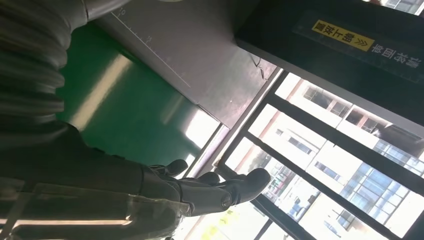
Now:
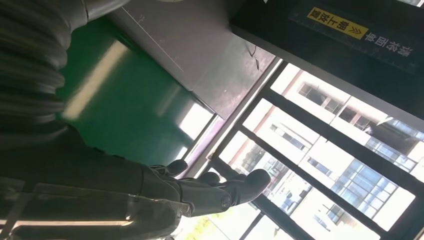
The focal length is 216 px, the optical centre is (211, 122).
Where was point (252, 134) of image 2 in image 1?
[258, 140]
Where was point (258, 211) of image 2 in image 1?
[266, 217]
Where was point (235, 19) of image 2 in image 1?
[240, 32]
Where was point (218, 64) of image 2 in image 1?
[223, 76]
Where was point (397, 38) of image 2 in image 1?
[405, 49]
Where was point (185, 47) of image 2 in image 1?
[191, 63]
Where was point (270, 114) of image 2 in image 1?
[275, 120]
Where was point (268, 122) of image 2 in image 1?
[274, 128]
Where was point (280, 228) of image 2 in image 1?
[288, 234]
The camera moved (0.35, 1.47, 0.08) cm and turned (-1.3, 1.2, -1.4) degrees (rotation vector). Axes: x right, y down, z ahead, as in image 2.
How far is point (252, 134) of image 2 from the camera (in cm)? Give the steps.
In image 1: (258, 140)
Lens distortion: small
With the camera's turn undone = (258, 140) rotated by (1.3, -1.2, 1.4) degrees = (253, 136)
Disparity in y = 136 − 134 = 2 px, too small to triangulate
Estimated depth ≈ 208.5 cm
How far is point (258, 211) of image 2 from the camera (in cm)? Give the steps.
In image 1: (266, 217)
Lens distortion: small
With the camera's turn undone = (266, 217) rotated by (1.3, -1.2, 1.4) degrees = (258, 212)
Disparity in y = 212 − 211 = 1 px, too small to triangulate
Estimated depth ≈ 202.3 cm
